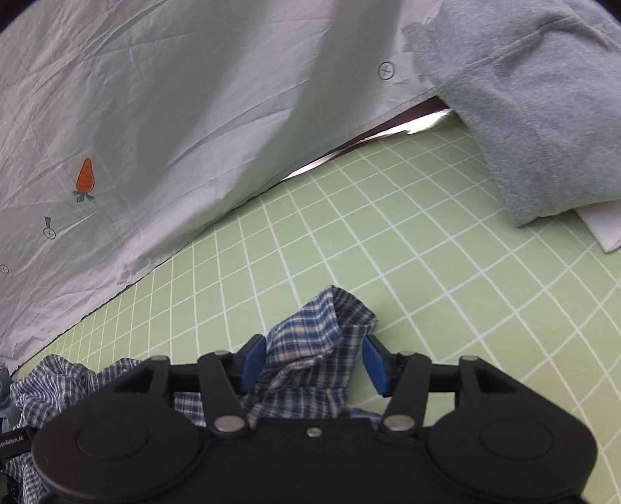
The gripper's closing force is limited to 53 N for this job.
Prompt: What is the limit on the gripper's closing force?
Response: The closing force is limited to 53 N.

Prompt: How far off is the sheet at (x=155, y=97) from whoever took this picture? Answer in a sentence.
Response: From where the picture was taken, the sheet at (x=155, y=97) is about 0.252 metres away.

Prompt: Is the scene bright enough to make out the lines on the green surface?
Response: Yes, the light is good enough to see the white lines clearly.

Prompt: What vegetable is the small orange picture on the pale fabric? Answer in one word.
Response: Carrot

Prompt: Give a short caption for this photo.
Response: Gripper at a checked cloth on green

